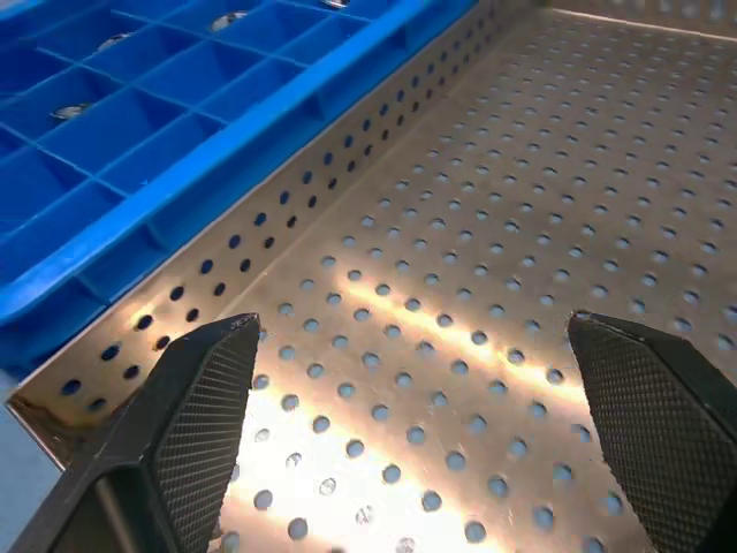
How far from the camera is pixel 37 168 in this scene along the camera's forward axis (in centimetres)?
24.1

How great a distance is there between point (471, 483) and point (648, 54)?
30.7cm

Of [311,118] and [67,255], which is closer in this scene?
[67,255]

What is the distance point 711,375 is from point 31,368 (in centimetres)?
19.1

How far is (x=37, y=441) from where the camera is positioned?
0.422 ft

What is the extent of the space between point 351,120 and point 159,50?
18.4cm

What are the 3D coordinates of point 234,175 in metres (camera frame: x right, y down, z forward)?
(-0.053, -0.043, 0.193)

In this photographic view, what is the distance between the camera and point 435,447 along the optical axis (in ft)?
0.554

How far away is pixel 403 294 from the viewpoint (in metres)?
0.210

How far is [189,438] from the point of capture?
0.215 ft

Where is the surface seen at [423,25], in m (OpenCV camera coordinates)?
(0.035, -0.142, 0.256)

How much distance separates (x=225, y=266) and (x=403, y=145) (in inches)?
5.32

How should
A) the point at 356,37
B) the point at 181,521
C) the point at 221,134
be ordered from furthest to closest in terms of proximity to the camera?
1. the point at 356,37
2. the point at 221,134
3. the point at 181,521

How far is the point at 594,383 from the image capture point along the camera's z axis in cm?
9.2

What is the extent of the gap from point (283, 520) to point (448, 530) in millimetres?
56

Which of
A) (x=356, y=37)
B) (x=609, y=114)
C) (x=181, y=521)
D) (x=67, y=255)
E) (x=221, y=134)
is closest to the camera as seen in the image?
(x=181, y=521)

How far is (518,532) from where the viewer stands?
0.489ft

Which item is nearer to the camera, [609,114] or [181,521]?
[181,521]

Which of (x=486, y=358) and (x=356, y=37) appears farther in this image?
(x=356, y=37)

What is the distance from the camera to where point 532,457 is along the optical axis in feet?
0.535

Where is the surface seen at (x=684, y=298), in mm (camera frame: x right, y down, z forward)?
(139, 9, 194)

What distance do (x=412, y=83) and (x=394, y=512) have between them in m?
0.221

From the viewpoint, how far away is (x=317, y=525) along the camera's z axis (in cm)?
15.7
